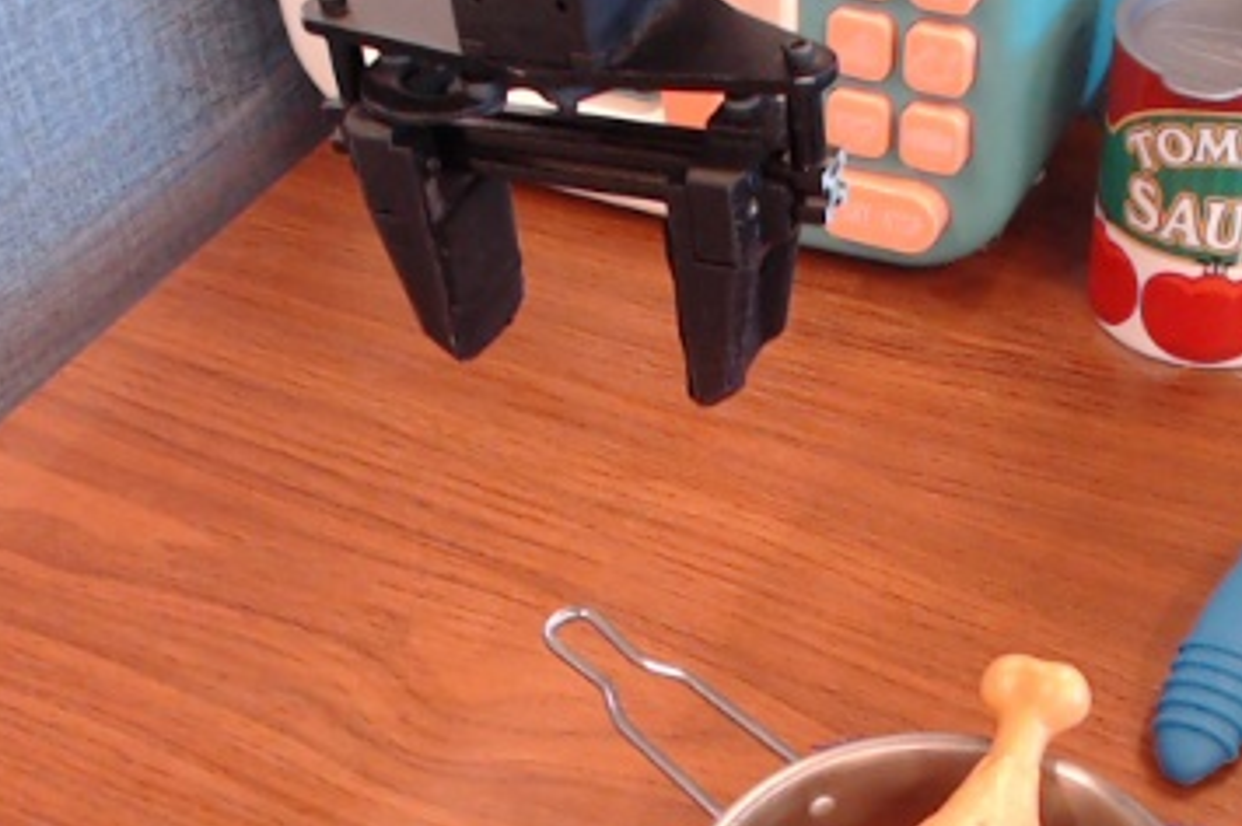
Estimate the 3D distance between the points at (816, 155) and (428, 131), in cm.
7.4
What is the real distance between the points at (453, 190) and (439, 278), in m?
0.02
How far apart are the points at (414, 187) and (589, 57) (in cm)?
4.9
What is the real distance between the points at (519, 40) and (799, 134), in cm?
5.0
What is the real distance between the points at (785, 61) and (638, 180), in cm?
3.8
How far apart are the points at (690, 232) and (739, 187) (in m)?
0.01
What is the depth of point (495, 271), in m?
0.42
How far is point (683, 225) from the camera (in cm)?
37.0
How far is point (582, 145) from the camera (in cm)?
38.0
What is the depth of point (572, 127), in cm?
38.3
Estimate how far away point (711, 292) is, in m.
0.38
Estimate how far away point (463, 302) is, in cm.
41.2
